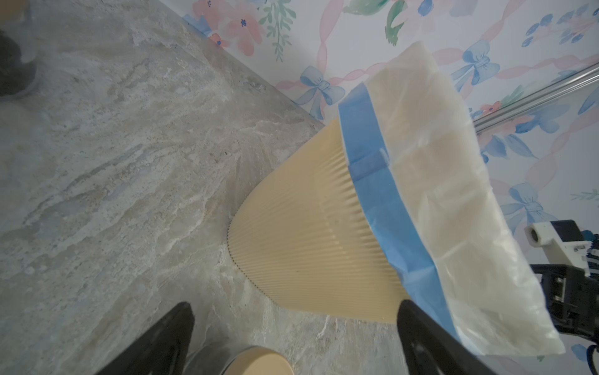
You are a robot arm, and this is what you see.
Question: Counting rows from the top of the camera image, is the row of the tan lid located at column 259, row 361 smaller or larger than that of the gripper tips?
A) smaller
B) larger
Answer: B) larger

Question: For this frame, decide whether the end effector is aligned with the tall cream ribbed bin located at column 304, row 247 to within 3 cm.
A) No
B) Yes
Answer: A) No

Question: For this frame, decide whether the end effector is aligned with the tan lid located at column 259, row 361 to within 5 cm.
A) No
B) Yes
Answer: A) No

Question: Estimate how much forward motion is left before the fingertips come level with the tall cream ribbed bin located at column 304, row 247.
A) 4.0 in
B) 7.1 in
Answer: A) 4.0 in

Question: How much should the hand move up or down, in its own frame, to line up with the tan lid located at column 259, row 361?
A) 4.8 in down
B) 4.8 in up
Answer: A) 4.8 in down

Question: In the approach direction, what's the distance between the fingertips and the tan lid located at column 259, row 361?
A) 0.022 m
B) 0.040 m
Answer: B) 0.040 m

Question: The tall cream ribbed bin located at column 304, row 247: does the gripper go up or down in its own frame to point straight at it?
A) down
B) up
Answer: A) down

